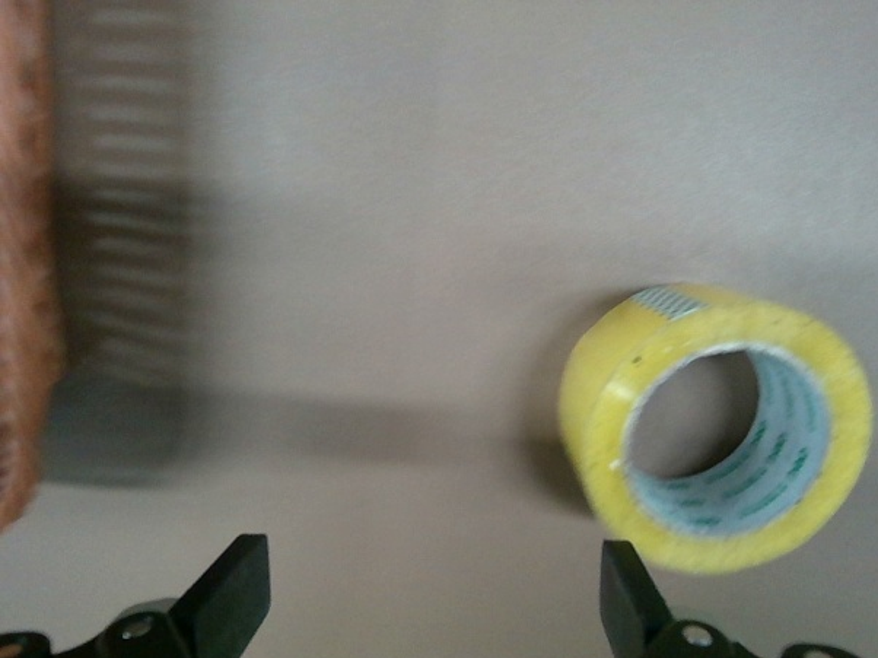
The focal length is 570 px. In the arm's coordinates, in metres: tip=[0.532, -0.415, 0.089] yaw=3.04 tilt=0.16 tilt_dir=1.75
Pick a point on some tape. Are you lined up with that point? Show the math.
Tape: at (734, 517)
Going straight down, the gripper lands at: (439, 443)
Error right in the image: about 0.122 m
Error up in the image: about -0.023 m
Image right, in the arm's axes = (cos(yaw), sin(yaw)) = (cos(3.04), sin(3.04)) = (-0.995, 0.101)
Image up, in the arm's axes = (-sin(yaw), cos(yaw)) = (-0.101, -0.995)
Move = error right * image right + error up * image up = 0.122 * (-0.995, 0.101) + (-0.023) * (-0.101, -0.995) = (-0.119, 0.035) m
Target = tip + move = (0.532, -0.415) + (-0.119, 0.035) = (0.413, -0.380) m
Length of the move = sqrt((-0.119)^2 + 0.035^2) = 0.124 m
Lined up (within 0.02 m)? 0.124 >= 0.02, so no
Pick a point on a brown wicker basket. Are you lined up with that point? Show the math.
Brown wicker basket: at (31, 339)
Going straight down, the gripper lands at: (439, 443)
Error right in the image: about -0.125 m
Error up in the image: about 0.066 m
Image right, in the arm's axes = (cos(yaw), sin(yaw)) = (cos(3.04), sin(3.04)) = (-0.995, 0.101)
Image up, in the arm's axes = (-sin(yaw), cos(yaw)) = (-0.101, -0.995)
Move = error right * image right + error up * image up = -0.125 * (-0.995, 0.101) + 0.066 * (-0.101, -0.995) = (0.118, -0.078) m
Target = tip + move = (0.532, -0.415) + (0.118, -0.078) = (0.650, -0.493) m
Length of the move = sqrt(0.118^2 + (-0.078)^2) = 0.141 m
Lined up (within 0.02 m)? 0.141 >= 0.02, so no
